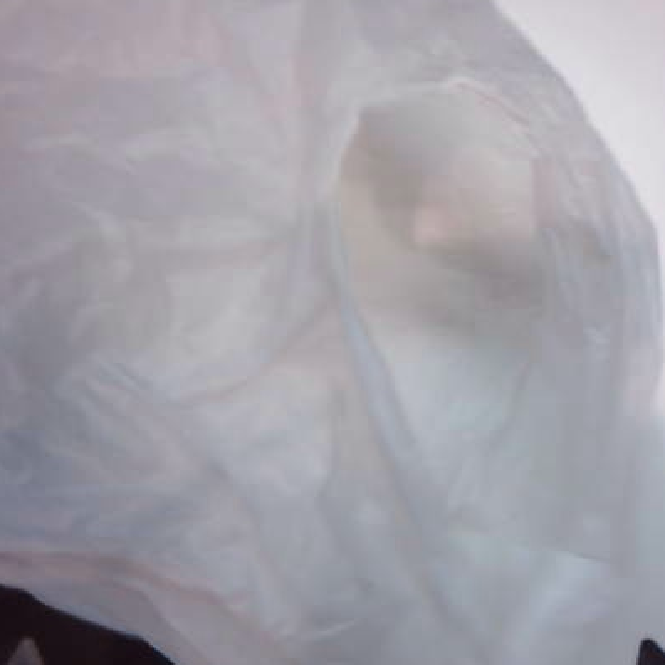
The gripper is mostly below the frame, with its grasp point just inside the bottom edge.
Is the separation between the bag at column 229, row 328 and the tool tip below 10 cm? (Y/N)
N
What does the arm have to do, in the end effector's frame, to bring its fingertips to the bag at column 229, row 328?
left 4.4 cm, down 2.4 cm, forward 12.7 cm
